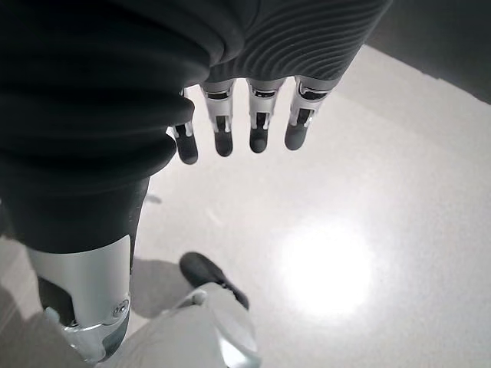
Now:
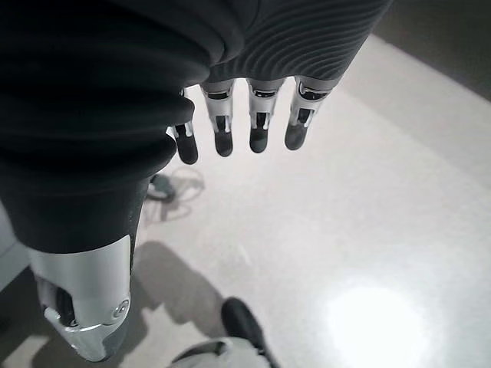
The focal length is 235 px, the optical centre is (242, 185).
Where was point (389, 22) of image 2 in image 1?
out of view
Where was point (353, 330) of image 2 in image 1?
[302, 239]
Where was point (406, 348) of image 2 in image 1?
[344, 238]
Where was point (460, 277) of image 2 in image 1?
[368, 173]
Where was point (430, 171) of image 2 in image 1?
[330, 96]
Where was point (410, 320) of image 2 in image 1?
[342, 216]
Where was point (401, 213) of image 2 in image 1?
[316, 135]
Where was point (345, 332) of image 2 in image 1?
[297, 243]
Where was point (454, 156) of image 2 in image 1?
[344, 80]
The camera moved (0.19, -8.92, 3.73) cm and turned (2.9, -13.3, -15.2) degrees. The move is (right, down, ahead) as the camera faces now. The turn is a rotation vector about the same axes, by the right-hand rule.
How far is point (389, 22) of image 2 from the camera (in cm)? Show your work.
Same point in image 1: out of view, so can't triangulate
Estimated depth ≈ 64.2 cm
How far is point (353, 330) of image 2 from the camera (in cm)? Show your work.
Same point in image 1: (302, 239)
Lens distortion: small
Without the rotation = (302, 239) rotated by (-2.9, 13.3, 15.2) degrees = (345, 280)
Parallax in y = 280 − 330 = -50 px
Pixels from centre = 280 − 185 = 95 px
Depth = (focal length × move down − pixels from centre × move ahead) ÷ parallax = (235 × (-8.92) − 95 × 3.73) ÷ (-50) = (-2096.2 − 354.35) ÷ (-50) = -2450.55 ÷ (-50) = 49.0 cm
